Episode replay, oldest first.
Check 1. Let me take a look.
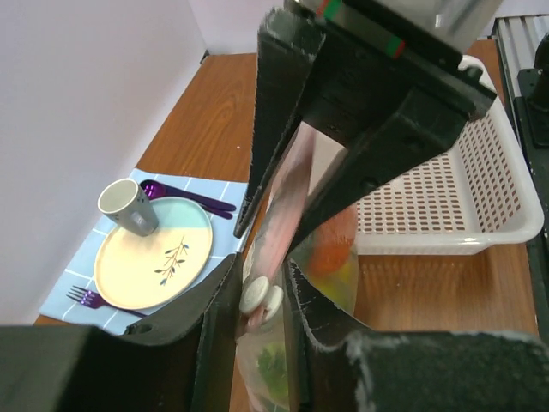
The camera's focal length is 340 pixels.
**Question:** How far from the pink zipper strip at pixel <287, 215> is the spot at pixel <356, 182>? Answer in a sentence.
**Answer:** As the crow flies, the spot at pixel <356, 182> to the pink zipper strip at pixel <287, 215> is 3.8 centimetres.

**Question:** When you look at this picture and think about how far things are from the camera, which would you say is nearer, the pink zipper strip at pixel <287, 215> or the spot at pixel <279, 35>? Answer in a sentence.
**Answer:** In the depth comparison of the pink zipper strip at pixel <287, 215> and the spot at pixel <279, 35>, the closer one is the spot at pixel <279, 35>.

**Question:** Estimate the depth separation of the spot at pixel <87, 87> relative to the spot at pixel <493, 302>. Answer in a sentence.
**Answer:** The additional distance from the camera to the spot at pixel <87, 87>, beyond the spot at pixel <493, 302>, is 19.7 centimetres.

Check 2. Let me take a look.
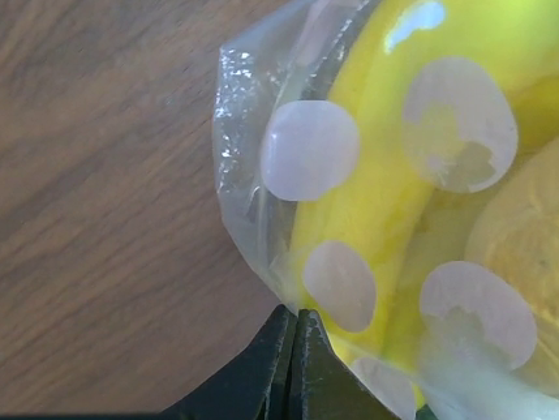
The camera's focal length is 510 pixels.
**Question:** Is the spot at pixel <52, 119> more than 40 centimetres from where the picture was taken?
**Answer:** Nope.

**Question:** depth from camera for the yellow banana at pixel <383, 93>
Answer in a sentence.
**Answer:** The yellow banana at pixel <383, 93> is at a depth of 12.7 centimetres.

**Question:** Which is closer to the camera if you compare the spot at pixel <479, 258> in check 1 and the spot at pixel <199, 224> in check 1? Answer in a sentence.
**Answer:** Between the spot at pixel <479, 258> in check 1 and the spot at pixel <199, 224> in check 1, the one that comes first in depth is the spot at pixel <479, 258> in check 1.

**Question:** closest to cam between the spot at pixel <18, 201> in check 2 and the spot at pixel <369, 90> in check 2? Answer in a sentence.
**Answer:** Of the spot at pixel <18, 201> in check 2 and the spot at pixel <369, 90> in check 2, the lower depth value goes to the spot at pixel <369, 90> in check 2.

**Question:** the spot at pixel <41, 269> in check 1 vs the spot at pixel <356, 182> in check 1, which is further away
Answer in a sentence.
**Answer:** Out of the spot at pixel <41, 269> in check 1 and the spot at pixel <356, 182> in check 1, the one further from the camera is the spot at pixel <41, 269> in check 1.

